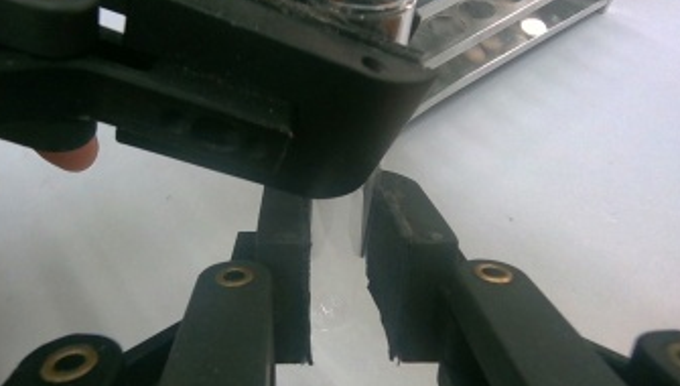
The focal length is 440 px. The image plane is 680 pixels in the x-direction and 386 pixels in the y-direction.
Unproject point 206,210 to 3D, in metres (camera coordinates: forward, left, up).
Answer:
(0.206, 0.064, -0.008)

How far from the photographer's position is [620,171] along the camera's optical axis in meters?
0.226

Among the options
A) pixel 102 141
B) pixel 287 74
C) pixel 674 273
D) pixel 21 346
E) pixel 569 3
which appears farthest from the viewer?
pixel 569 3

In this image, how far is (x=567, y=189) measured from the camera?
0.218 m

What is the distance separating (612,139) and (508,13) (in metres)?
0.085

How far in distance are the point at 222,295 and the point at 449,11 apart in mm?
202

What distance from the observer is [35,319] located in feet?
0.555

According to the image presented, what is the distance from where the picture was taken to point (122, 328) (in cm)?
16.8

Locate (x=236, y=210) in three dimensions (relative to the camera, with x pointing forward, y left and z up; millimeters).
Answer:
(206, 49, -8)

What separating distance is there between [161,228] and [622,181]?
22.1 cm

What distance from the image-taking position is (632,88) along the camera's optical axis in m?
0.267

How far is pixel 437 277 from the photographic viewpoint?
78 millimetres

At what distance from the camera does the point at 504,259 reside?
0.194 m

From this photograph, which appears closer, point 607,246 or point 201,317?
point 201,317

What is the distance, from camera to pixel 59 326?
6.61 inches

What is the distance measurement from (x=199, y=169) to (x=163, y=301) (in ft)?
0.239

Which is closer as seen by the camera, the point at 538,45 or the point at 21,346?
the point at 21,346

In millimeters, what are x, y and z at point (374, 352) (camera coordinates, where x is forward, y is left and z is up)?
(166, -13, -60)

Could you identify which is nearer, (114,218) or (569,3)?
(114,218)

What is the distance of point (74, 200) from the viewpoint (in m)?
0.208

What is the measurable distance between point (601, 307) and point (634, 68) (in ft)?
0.559

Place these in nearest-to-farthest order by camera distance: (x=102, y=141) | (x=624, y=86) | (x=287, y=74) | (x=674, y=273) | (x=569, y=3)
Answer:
(x=287, y=74)
(x=674, y=273)
(x=102, y=141)
(x=624, y=86)
(x=569, y=3)

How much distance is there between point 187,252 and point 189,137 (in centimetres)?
14.2
